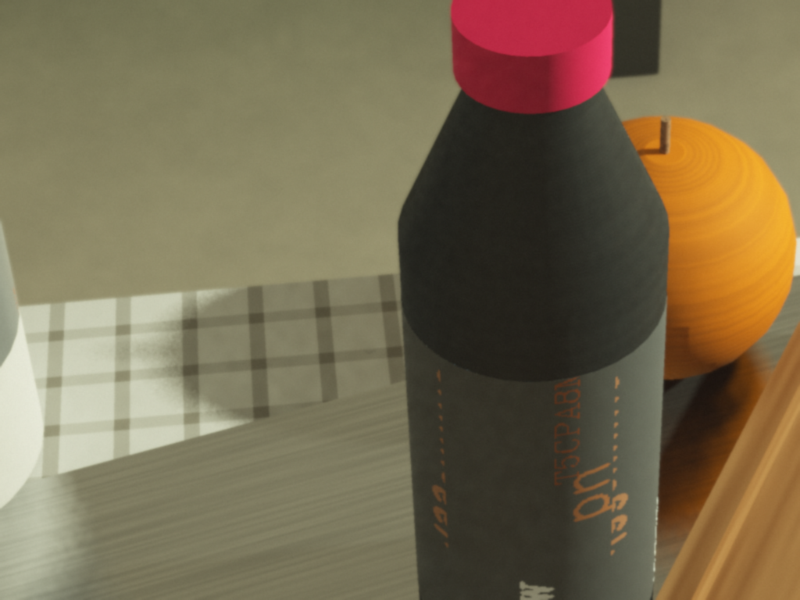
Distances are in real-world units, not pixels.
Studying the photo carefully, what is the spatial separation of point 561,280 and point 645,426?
2.09 inches

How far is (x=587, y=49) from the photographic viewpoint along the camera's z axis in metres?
0.413

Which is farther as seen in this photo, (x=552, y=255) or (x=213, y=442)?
(x=213, y=442)

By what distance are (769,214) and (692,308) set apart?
3.2 cm

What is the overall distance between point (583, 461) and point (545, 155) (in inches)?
2.87

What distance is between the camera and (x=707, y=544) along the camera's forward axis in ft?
1.745

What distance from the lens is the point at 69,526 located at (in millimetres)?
565

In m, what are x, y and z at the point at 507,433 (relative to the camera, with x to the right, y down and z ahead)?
(0.022, 0.027, 0.458)

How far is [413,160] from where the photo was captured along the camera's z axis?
204.9 centimetres

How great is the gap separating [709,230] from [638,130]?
0.119ft

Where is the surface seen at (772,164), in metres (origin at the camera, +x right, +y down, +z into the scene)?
(0.332, -0.121, 2.022)

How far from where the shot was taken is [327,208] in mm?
2004

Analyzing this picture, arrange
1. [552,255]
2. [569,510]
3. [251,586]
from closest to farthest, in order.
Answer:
1. [552,255]
2. [569,510]
3. [251,586]

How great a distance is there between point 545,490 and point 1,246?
0.509 ft

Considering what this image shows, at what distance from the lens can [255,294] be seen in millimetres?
626

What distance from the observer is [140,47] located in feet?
7.211

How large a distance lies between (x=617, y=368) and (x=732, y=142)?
138 mm

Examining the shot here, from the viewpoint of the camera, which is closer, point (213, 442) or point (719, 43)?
point (213, 442)

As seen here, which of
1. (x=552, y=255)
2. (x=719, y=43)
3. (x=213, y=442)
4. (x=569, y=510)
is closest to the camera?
(x=552, y=255)

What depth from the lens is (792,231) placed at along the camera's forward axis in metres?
0.573

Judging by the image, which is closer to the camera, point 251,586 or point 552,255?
point 552,255

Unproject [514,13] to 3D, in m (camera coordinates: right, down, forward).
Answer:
(0.021, -0.053, 0.420)

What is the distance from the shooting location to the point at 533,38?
41.4cm
